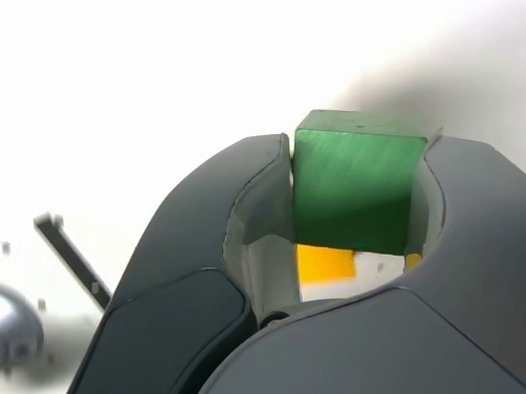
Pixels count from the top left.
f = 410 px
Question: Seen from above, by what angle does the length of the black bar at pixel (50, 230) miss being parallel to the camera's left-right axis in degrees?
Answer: 61 deg

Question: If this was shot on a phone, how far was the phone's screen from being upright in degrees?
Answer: 64 deg

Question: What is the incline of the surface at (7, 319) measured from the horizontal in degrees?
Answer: 32 deg

